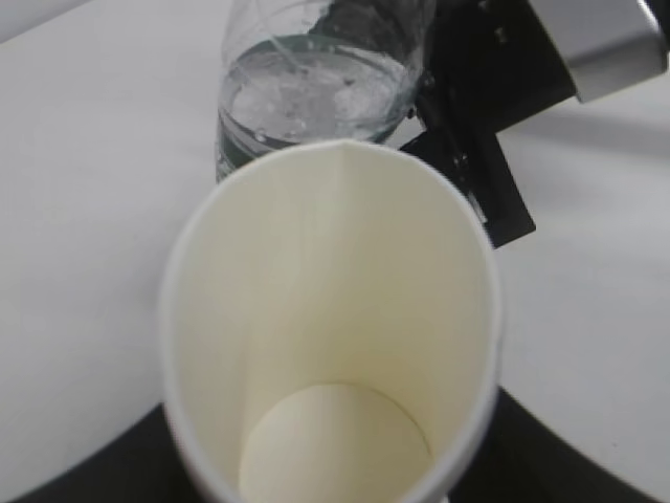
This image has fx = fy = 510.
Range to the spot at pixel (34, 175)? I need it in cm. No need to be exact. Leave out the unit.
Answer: 32
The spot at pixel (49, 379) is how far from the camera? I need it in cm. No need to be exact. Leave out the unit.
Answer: 21
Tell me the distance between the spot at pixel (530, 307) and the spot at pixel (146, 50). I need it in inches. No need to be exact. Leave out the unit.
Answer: 16
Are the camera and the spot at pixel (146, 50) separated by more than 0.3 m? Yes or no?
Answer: Yes.
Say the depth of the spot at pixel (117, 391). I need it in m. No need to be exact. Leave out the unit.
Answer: 0.21
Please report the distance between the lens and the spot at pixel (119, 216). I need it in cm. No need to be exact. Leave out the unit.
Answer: 29
